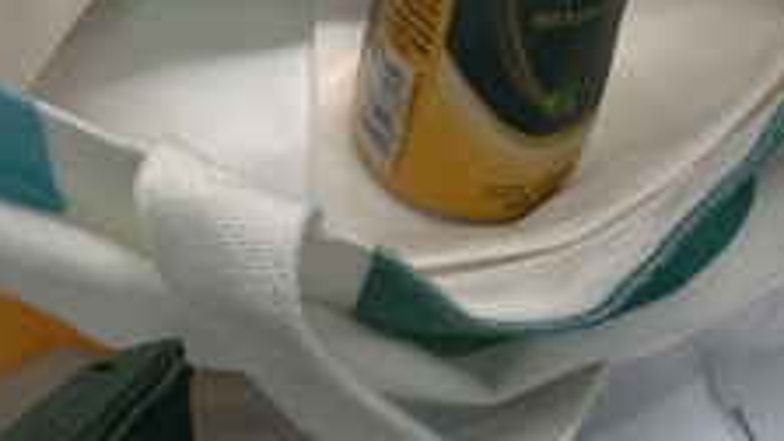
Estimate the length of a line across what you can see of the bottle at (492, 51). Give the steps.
True size ≈ 5.2 cm
Edge pixels: (369, 27), (606, 75)
Apparent size = √((606 - 369)² + (75 - 27)²) = 242 px
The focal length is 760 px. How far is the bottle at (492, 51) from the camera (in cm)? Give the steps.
Distance from the camera = focal length × true size / apparent size = 760 × 5.2 / 242 = 16.3 cm
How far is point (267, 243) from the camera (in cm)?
8.6
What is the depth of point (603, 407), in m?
0.18
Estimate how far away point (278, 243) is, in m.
0.09
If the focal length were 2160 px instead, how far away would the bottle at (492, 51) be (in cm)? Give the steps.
Distance from the camera = focal length × true size / apparent size = 2160 × 5.2 / 242 = 46.4 cm
